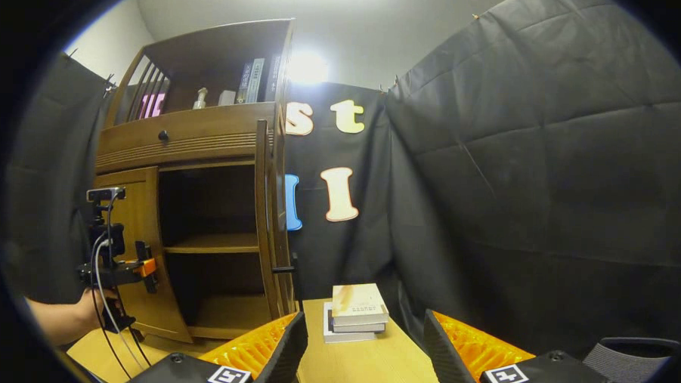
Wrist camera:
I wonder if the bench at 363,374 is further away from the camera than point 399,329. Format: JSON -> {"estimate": false}
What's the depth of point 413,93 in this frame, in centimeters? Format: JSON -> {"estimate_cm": 111.5}
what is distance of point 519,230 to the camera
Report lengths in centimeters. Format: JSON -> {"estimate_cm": 49.6}
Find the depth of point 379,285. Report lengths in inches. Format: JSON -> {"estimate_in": 49.5}
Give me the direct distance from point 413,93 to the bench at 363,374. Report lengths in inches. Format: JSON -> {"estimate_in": 52.2}
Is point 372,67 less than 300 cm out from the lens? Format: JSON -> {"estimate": true}
